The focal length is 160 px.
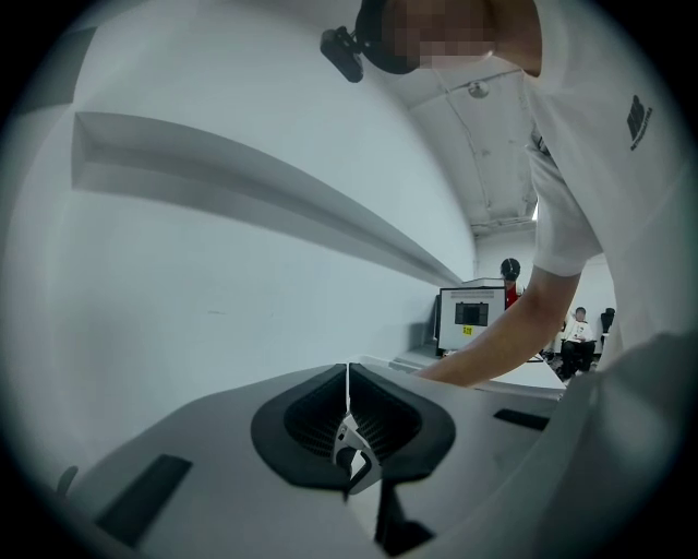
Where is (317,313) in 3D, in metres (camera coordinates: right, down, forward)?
(-0.135, 0.135, 0.656)

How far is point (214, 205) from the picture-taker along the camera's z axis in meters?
0.388

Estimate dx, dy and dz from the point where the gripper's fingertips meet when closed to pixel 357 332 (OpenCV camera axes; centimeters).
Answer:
(2.3, 20.9, 70.0)

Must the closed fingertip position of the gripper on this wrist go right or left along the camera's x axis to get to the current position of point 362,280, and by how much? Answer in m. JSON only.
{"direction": "right", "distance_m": 0.052}

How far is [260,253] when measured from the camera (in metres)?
0.499

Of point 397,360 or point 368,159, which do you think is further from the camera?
point 397,360

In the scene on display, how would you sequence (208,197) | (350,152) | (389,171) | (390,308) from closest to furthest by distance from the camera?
(208,197) < (350,152) < (389,171) < (390,308)

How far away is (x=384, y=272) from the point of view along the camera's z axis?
3.167 feet

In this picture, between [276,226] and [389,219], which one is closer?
[276,226]

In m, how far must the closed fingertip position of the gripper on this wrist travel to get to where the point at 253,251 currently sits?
0.516

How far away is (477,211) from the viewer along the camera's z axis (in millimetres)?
2819

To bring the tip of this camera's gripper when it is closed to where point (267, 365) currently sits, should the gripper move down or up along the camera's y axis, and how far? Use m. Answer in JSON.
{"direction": "down", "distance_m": 0.246}

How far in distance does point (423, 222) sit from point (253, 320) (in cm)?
112.4

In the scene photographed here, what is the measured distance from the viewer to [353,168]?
57.8 cm

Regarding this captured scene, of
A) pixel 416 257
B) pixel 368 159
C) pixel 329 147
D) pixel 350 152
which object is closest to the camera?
pixel 329 147

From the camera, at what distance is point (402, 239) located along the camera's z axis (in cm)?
89.7

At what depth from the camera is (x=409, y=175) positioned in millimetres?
954

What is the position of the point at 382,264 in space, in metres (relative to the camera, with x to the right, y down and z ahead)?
(0.184, -0.094, 0.952)

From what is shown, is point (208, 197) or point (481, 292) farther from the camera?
point (481, 292)

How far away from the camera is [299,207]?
0.586m

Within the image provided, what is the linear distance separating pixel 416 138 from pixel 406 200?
36.50 inches

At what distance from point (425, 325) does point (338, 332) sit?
1.038 metres

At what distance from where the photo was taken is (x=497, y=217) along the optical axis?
112.32 inches

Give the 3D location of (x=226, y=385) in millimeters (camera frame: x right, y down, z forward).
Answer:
(-405, 343, 405)

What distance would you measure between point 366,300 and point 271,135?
789 millimetres

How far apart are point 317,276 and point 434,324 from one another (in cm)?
145.8

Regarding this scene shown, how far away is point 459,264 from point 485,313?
1328 mm
